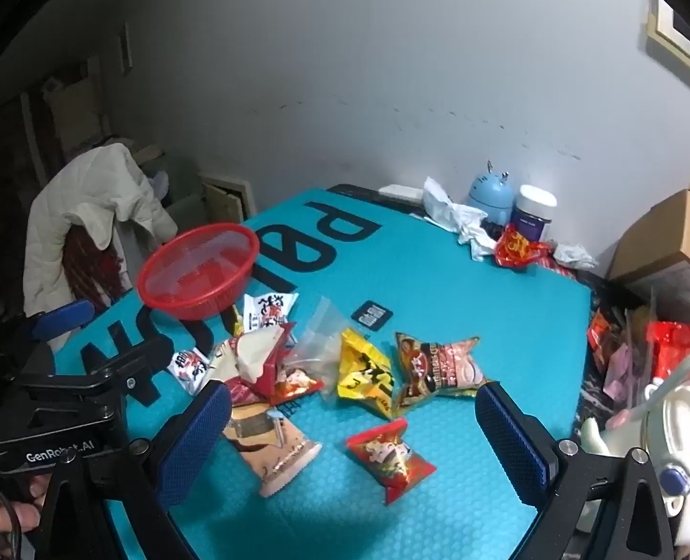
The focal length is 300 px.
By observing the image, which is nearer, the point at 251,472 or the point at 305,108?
the point at 251,472

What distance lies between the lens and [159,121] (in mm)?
1218

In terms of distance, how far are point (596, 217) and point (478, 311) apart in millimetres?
304

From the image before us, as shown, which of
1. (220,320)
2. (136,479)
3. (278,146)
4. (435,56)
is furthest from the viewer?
(278,146)

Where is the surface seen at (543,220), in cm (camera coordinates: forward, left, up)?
(39.2, -31.6, 10.0)

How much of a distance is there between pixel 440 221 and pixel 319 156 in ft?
1.26

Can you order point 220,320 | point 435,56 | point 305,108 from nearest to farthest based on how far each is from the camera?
point 220,320
point 435,56
point 305,108

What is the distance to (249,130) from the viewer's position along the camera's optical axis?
2.695 ft

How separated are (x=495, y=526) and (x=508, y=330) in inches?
8.80

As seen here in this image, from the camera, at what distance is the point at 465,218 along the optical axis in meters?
0.45

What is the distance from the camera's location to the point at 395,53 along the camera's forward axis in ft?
1.44

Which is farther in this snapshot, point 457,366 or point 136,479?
point 457,366

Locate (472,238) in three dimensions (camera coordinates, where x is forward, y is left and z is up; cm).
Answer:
(42.6, -19.6, 6.6)

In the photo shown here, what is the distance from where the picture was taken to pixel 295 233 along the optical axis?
0.49 m

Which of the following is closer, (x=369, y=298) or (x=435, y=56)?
(x=369, y=298)

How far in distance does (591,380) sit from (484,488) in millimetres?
200

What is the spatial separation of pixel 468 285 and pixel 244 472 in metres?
0.34

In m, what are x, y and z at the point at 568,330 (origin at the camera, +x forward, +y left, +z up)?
(0.293, -0.282, -0.060)

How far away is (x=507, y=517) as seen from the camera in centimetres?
15.3

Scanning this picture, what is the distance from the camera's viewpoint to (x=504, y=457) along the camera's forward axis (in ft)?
0.24

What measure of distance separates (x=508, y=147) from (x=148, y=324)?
2.067ft

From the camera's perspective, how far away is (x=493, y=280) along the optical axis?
0.38 meters

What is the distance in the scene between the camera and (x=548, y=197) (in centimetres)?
39.3
